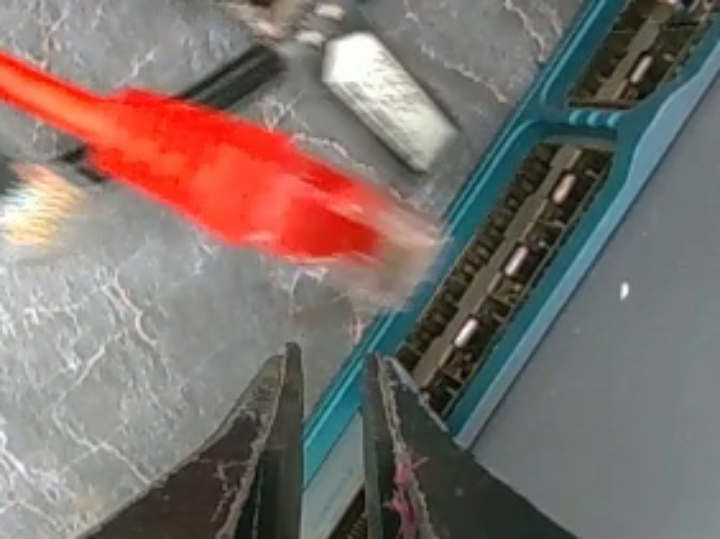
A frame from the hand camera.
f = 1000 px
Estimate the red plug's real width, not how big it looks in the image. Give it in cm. 1.4
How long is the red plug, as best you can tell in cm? 4.6
